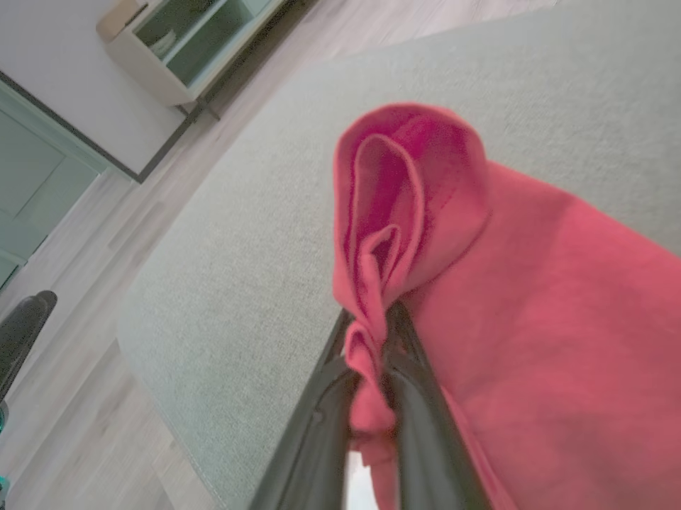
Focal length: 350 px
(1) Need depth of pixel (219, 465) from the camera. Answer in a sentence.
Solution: Looking through the camera, pixel (219, 465) is about 25.2 cm away.
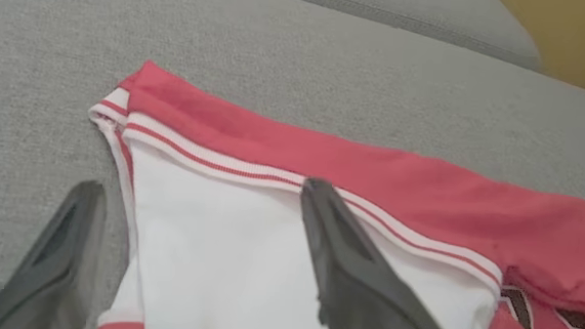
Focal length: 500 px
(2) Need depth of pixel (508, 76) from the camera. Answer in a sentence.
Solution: Looking through the camera, pixel (508, 76) is about 49.0 cm away.
